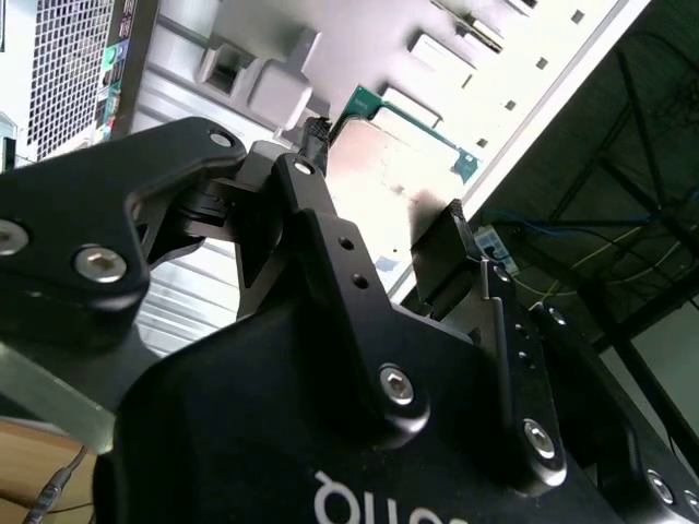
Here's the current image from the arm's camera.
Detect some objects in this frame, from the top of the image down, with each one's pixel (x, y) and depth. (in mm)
- black metal mesh panel: [70, 36], 255 mm
- white plastic block: [449, 67], 345 mm
- white plastic block: [280, 94], 237 mm
- white plastic block: [390, 94], 360 mm

